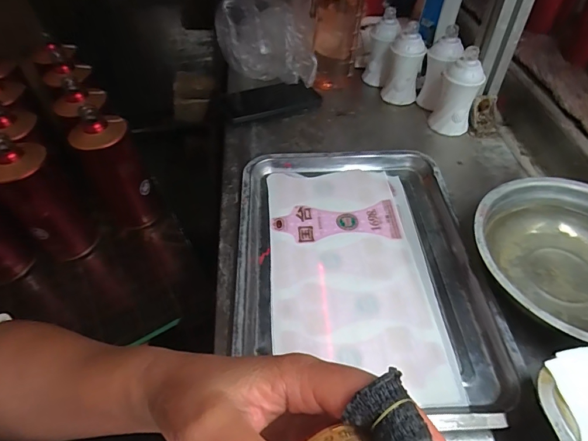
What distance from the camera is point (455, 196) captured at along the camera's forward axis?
0.48m

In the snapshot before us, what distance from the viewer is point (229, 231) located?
456mm

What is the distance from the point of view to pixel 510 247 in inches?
17.28

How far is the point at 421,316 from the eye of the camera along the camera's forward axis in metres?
0.39

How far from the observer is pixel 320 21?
2.133ft

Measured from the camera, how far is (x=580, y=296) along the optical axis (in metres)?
0.40

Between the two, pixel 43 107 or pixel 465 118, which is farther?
pixel 43 107

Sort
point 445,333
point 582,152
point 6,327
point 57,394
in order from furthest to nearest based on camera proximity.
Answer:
point 582,152
point 445,333
point 6,327
point 57,394

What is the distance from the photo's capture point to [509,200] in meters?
0.45

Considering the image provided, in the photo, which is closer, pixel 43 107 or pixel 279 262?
pixel 279 262

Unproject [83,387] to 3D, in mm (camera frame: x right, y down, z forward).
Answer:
(-128, 101, 235)

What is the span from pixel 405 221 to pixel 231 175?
23.4 cm

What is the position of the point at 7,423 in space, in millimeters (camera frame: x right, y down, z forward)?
(-194, 137, 263)

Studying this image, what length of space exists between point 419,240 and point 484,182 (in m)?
0.14

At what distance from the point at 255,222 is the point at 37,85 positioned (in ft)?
1.70

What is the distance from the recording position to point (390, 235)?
459 millimetres

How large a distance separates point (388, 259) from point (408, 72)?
345 millimetres

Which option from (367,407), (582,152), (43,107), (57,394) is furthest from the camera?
(43,107)

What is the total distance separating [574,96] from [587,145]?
5.68 inches

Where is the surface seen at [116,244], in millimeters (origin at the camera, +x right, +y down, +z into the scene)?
(-297, 40, 647)

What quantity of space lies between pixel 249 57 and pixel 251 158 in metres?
0.26

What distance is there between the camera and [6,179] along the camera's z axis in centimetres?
50.3

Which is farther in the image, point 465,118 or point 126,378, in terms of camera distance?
point 465,118
